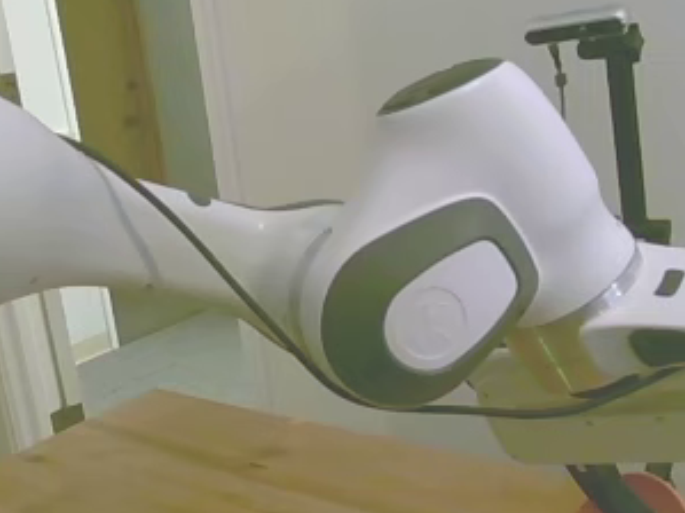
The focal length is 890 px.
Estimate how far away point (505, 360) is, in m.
0.54
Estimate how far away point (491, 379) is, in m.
0.54
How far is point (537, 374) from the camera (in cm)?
48.1
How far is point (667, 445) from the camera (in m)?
0.49
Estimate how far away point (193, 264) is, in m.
0.50
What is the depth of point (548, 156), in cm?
42.7
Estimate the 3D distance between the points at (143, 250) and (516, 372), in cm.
23.0
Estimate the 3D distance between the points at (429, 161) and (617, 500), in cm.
27.5
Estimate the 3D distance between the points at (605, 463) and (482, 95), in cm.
26.0
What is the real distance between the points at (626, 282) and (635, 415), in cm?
8.9
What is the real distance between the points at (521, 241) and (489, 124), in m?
0.06
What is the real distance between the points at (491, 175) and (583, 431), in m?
0.19
